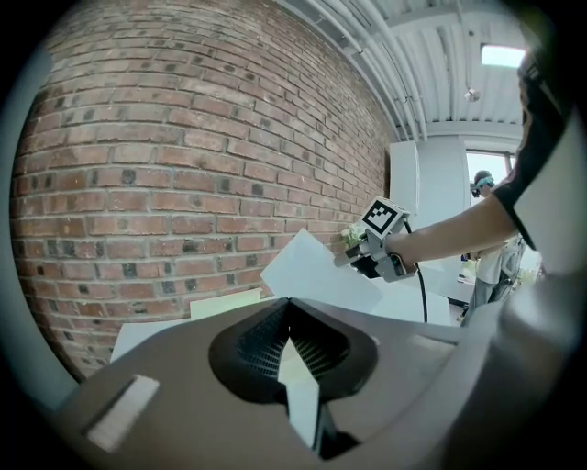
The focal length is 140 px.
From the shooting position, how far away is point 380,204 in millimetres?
240

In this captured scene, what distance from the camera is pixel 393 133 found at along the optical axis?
4.798 feet

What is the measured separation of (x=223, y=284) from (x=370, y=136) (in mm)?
1425

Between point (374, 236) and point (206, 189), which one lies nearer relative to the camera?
point (374, 236)

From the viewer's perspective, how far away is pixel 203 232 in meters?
0.35

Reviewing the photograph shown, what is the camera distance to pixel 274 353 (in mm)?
83

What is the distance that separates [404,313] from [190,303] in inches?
30.87

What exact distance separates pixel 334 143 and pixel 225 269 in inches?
30.52

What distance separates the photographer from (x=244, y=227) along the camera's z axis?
16.81 inches

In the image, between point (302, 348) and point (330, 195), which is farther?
point (330, 195)

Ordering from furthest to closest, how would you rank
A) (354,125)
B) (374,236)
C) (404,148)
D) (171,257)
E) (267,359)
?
(404,148), (354,125), (171,257), (374,236), (267,359)

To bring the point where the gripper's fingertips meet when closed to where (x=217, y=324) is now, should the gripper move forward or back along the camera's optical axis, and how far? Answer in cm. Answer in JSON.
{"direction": "back", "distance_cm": 4.7}

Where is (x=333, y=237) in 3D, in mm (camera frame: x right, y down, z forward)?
(233, 24, 747)

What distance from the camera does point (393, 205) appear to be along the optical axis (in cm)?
22.6

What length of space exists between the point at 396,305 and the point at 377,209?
1.764 ft

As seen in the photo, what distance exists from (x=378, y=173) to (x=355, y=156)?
490mm

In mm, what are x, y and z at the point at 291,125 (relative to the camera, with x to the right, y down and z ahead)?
(0, -428, 468)

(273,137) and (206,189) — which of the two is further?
(273,137)

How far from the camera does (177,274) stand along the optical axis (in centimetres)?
31.6

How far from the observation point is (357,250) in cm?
28.2

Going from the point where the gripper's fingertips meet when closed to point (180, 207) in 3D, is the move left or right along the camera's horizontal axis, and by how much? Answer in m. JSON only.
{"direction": "left", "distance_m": 0.300}

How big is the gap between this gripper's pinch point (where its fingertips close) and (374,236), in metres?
0.20

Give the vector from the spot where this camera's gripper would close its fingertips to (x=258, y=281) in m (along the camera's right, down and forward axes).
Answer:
(-0.131, 0.126, 0.379)

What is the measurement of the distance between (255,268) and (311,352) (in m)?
0.42

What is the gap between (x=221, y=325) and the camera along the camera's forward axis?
62 mm

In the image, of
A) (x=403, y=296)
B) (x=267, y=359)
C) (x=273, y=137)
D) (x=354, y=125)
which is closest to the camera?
(x=267, y=359)

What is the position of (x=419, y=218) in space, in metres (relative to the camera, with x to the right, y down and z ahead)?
(1.171, -0.137, 0.992)
